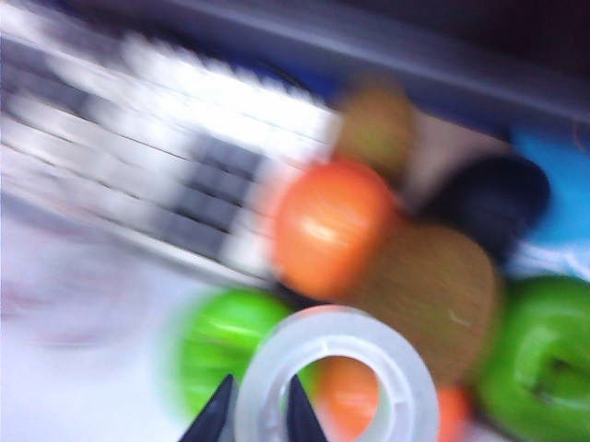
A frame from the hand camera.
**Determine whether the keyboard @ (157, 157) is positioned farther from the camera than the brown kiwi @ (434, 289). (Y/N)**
Y

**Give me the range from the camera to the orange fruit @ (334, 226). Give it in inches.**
8.3 inches

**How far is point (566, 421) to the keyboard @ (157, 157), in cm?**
27.3 centimeters

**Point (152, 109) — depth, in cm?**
30.0 centimeters

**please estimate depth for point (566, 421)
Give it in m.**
0.181 meters

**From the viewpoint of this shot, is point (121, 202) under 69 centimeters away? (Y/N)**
Y

